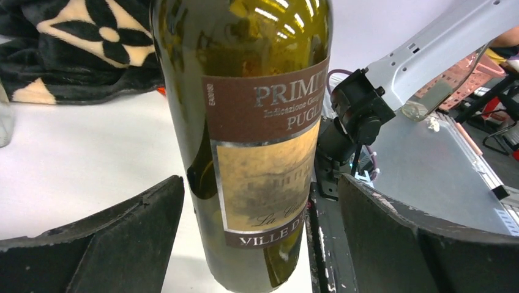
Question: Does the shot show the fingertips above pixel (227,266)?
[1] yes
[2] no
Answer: 1

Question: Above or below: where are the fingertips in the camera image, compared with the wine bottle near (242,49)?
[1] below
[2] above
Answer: 1

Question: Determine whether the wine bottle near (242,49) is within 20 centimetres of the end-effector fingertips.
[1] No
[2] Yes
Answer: 2

